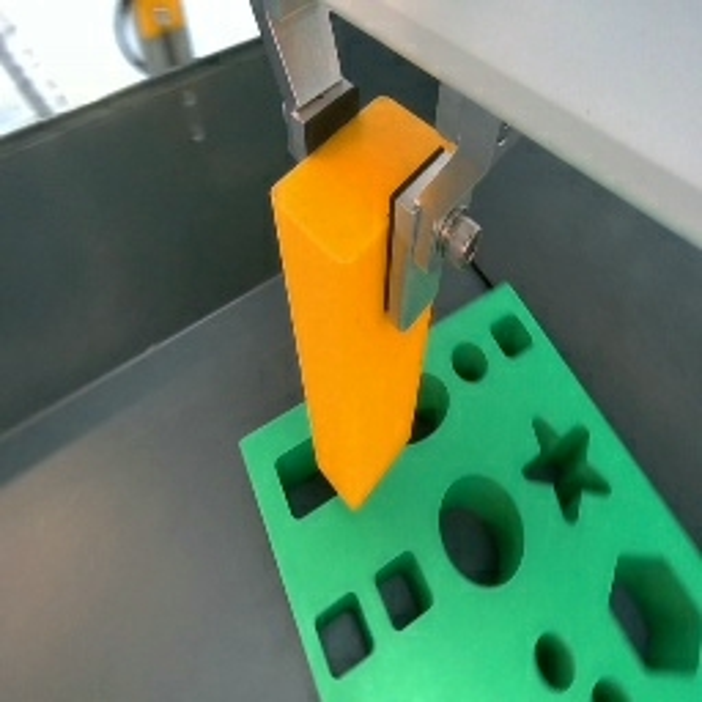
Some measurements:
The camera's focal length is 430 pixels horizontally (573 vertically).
Prompt: So how far away from us is the spot at x=39, y=401 in this picture? Say it as you would aloud.
Response: three hundred forty-two millimetres

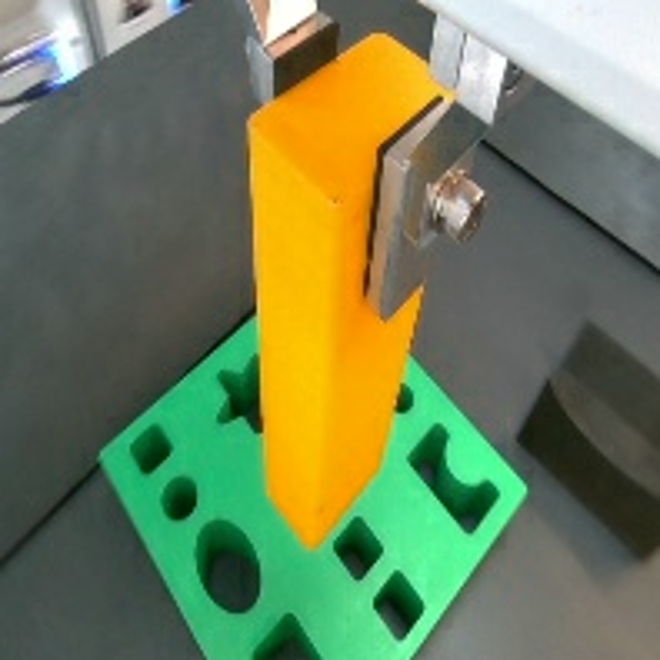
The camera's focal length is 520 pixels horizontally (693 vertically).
Prompt: So how far away from us is the spot at x=351, y=411 in this picture? Say it as you would aloud.
Response: one hundred eighty-four millimetres

